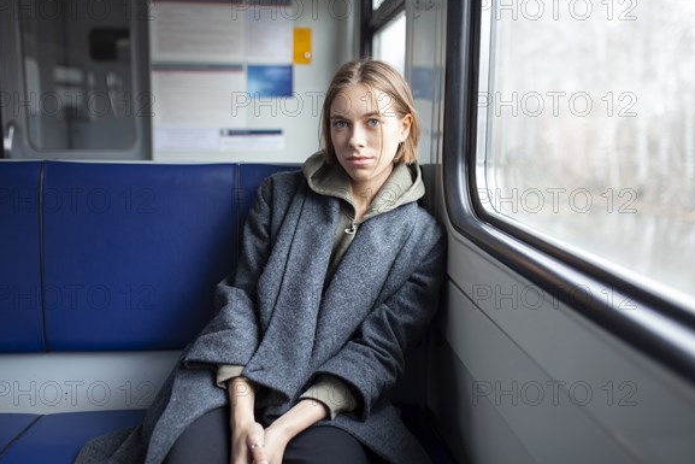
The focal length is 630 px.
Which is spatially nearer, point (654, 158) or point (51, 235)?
point (654, 158)

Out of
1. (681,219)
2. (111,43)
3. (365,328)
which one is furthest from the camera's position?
(111,43)

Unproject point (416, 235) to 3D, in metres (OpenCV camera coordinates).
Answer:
(0.17, 0.01, 1.58)

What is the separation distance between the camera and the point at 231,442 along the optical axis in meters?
1.29

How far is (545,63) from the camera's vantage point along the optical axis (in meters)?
1.38

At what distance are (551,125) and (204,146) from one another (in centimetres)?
241

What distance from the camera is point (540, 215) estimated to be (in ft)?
4.42

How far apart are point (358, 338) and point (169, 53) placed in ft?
7.96

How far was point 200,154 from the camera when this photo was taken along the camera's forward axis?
3.43 m

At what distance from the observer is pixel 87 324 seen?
5.84 feet

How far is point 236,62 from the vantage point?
339 centimetres

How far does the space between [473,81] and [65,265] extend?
3.99 ft

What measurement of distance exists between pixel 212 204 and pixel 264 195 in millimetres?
193

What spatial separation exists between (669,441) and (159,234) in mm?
1427

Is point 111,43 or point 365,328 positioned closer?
point 365,328

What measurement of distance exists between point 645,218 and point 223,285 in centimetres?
100

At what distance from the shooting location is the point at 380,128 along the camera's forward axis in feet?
5.07

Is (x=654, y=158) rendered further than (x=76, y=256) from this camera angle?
No

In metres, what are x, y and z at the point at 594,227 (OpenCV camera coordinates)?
(0.44, -0.01, 1.13)

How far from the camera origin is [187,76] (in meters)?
3.37

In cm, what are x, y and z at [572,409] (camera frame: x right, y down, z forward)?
(32, 25, 90)

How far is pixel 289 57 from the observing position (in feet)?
11.2

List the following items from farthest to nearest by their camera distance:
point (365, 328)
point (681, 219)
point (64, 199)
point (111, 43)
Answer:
point (111, 43) → point (64, 199) → point (365, 328) → point (681, 219)
